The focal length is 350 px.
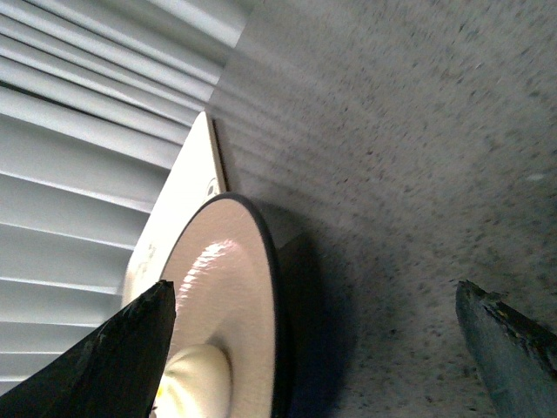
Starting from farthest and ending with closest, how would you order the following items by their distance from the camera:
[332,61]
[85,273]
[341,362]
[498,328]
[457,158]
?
[85,273] → [332,61] → [341,362] → [457,158] → [498,328]

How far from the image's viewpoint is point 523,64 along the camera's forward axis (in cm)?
13.0

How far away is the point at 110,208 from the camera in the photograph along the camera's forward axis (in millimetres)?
687

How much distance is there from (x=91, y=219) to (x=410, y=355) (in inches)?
26.69

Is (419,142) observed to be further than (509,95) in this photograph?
Yes

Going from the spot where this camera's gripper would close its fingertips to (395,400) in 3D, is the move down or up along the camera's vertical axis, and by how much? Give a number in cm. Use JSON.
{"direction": "down", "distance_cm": 5.5}

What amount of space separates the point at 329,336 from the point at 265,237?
2.57 inches

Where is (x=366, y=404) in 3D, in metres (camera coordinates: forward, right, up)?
(0.154, 0.039, -0.086)

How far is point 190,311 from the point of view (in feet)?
0.96

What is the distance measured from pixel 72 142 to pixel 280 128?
0.46m

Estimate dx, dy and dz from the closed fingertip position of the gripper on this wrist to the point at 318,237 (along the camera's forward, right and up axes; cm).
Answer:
(11.5, 1.7, 0.8)

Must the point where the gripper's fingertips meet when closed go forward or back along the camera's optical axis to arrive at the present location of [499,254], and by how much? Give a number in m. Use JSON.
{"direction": "forward", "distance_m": 0.021}

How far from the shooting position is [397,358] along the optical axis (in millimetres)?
147

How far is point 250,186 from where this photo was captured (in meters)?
0.33

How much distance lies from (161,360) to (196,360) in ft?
0.43

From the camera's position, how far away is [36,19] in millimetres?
454

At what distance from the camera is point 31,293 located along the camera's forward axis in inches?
30.36

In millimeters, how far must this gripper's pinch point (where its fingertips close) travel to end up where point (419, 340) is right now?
69

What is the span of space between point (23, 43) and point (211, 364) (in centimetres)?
52.7

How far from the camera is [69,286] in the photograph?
73.9 centimetres

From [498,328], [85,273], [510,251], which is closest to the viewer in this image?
[498,328]

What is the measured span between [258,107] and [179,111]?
0.817 ft

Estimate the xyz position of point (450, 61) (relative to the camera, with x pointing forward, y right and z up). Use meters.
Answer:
(0.159, 0.079, 0.070)

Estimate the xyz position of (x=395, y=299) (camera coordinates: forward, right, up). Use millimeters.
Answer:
(154, 52, -38)

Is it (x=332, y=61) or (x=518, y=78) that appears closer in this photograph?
(x=518, y=78)

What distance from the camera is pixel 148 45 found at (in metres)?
0.47

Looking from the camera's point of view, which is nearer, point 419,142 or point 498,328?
point 498,328
